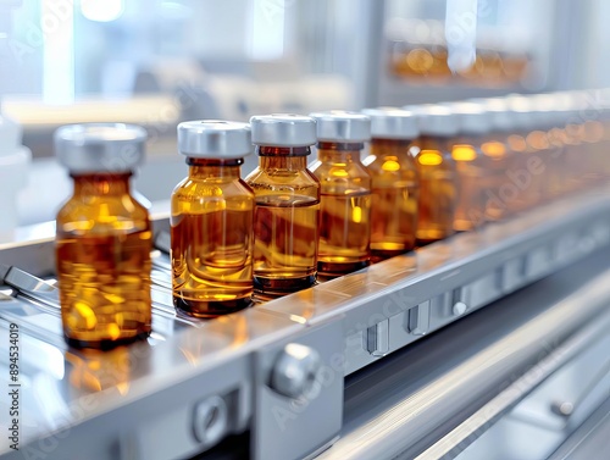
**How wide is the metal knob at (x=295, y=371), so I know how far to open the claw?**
1.2 centimeters

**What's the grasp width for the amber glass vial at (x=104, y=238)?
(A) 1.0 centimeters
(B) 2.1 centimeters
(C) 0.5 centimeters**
(B)

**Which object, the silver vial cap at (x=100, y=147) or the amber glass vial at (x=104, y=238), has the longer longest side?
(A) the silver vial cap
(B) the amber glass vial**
(B)

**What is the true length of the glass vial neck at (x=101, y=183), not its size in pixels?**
1.2 centimeters

